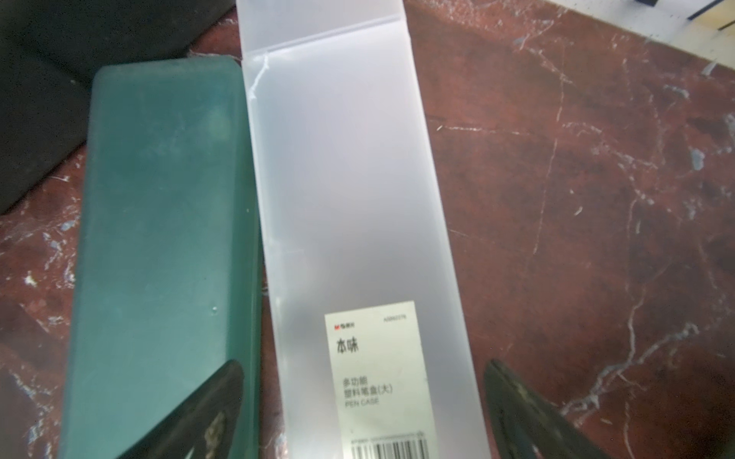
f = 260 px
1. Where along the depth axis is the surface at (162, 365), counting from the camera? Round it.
Roughly 10cm
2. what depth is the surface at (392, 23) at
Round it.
Roughly 11cm
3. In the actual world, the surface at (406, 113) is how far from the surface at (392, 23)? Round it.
Roughly 4cm
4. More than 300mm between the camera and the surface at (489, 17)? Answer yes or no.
No
